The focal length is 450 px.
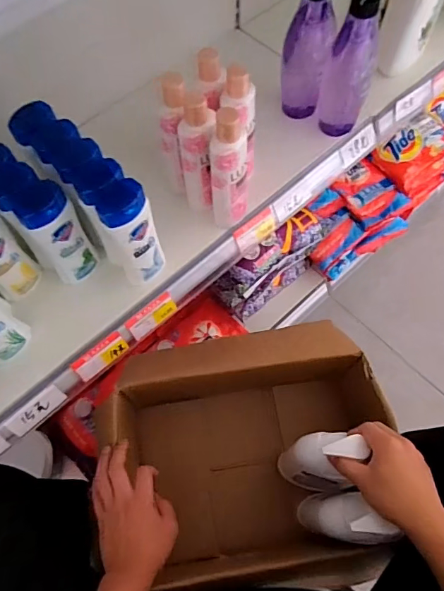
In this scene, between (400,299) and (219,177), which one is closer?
(219,177)

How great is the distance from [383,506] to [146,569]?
277mm

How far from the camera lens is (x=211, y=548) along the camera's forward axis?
0.724 m

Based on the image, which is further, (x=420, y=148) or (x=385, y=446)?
(x=420, y=148)

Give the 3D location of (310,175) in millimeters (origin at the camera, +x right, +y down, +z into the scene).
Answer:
(128, -175, 651)

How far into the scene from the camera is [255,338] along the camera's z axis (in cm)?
76.6

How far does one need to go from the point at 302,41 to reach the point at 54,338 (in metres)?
0.505

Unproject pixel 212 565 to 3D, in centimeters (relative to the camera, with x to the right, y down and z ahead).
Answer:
(-1.4, 38.1, 63.5)

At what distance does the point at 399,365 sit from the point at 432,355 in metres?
0.193

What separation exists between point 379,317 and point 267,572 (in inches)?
37.01

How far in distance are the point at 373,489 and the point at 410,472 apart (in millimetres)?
45

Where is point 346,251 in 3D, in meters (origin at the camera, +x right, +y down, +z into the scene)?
(0.290, -0.103, 1.048)

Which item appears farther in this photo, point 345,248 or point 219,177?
point 345,248

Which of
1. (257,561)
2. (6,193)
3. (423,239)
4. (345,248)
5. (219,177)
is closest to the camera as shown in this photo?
(6,193)

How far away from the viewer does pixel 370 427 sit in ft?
1.767

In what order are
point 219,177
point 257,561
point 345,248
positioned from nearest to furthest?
point 219,177, point 257,561, point 345,248

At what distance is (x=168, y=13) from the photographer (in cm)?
65.0

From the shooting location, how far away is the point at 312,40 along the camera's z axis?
0.585 meters

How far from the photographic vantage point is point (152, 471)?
0.593m

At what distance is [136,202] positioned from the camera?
460 mm

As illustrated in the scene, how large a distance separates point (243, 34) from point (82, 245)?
0.519 m

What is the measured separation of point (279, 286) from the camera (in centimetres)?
105.9

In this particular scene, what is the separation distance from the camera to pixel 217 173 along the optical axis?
520mm
